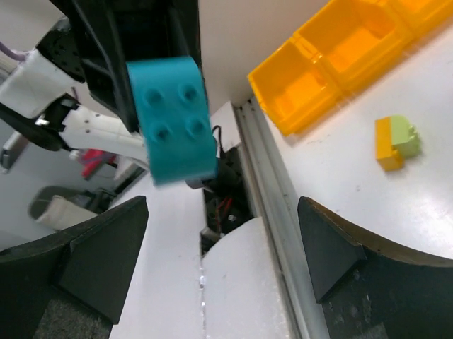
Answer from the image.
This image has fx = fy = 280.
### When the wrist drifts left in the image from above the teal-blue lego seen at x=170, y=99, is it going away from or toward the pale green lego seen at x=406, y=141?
away from

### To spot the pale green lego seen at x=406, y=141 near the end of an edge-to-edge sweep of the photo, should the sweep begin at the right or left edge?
left

